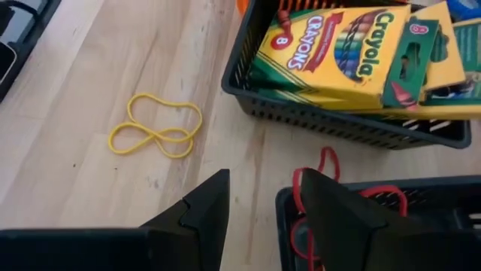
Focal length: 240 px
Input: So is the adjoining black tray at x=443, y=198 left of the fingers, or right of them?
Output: Pretty sure it's right.
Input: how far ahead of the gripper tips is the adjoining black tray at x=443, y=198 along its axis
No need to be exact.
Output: 4 cm along the approach axis.
